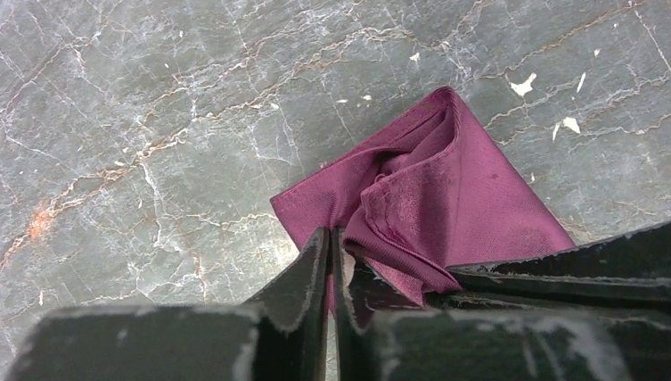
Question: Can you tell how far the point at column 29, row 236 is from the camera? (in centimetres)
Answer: About 18.7 cm.

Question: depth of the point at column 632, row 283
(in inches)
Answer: It's about 2.4 in away.

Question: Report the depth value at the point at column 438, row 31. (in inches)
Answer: Around 6.3 in.

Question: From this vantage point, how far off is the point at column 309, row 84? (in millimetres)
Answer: 168 mm or so.

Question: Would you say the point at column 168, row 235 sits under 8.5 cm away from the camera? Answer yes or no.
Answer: No

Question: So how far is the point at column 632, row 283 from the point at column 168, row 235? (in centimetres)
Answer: Best guess: 17.2 cm.

